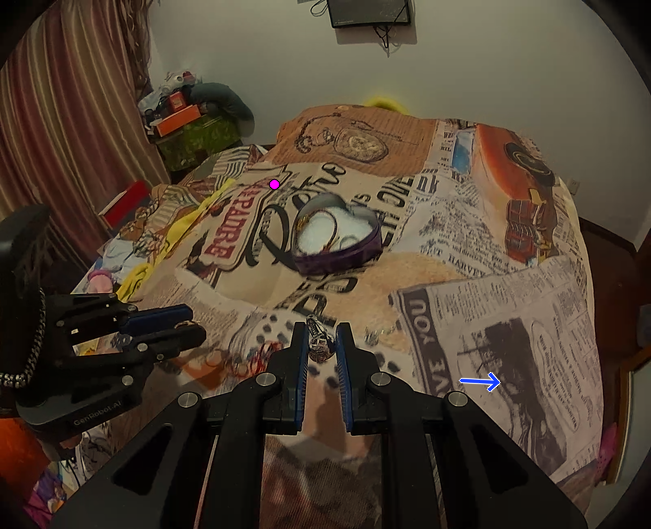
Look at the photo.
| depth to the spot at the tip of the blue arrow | 15.2 cm |
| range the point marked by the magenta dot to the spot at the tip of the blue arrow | 43.7 cm |
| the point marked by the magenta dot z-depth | 43.3 cm |
